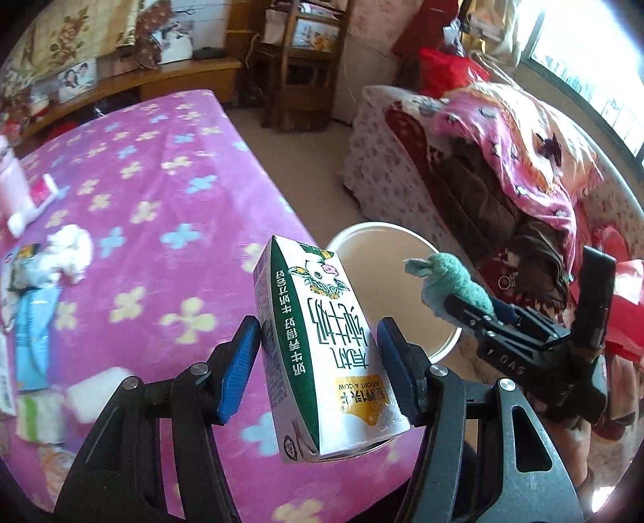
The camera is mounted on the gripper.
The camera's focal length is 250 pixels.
Q1. the depth at pixel (248, 169)?
A1. 33.0 cm

Q2. Depth-wise, which is further back, pixel (360, 157) or pixel (465, 250)?
A2. Pixel (360, 157)

Q3. Give me the range from the camera to pixel (304, 363).
A3. 9.0 cm

Q4. What's the depth to pixel (131, 360)?
A4. 15.7 cm

Q5. Please tell me the depth of pixel (211, 341) as seen from the camera.
A5. 18.9 cm

